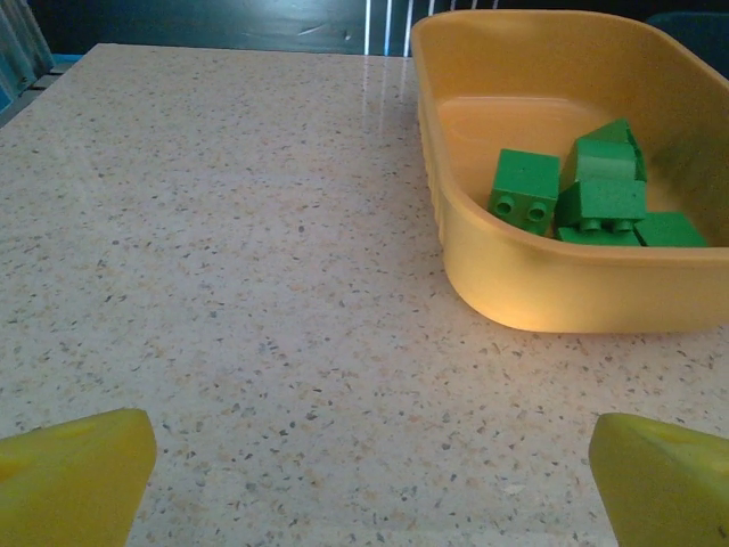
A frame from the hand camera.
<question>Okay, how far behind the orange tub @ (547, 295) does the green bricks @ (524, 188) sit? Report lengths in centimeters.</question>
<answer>I'd say 5 cm.</answer>
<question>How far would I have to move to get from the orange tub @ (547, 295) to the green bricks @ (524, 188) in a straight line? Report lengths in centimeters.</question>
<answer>roughly 7 cm</answer>
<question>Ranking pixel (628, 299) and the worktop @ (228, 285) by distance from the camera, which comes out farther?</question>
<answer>That's the worktop @ (228, 285).</answer>
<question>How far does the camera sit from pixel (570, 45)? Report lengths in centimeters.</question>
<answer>The depth is 32 cm.</answer>
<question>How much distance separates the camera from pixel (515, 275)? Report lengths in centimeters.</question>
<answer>The camera is 17 cm from pixel (515, 275).</answer>
